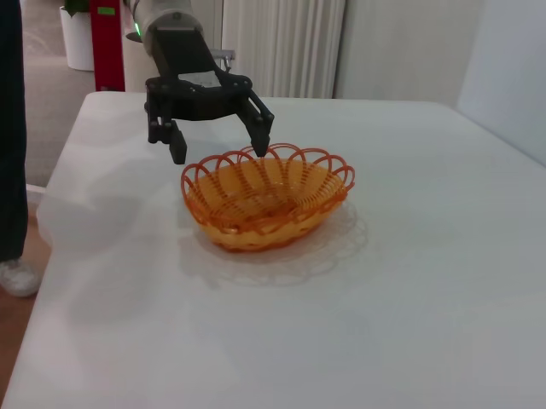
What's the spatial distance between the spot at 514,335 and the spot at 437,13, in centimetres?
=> 104.6 cm
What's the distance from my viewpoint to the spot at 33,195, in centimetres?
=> 193.0 cm
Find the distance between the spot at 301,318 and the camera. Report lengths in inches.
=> 14.7 in
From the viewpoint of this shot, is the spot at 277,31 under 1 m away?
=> no
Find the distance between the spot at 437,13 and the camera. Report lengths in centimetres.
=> 124.0 cm
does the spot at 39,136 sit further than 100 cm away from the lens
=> yes
